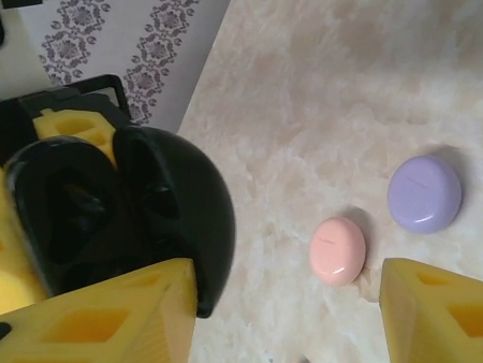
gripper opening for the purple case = 1.9 in
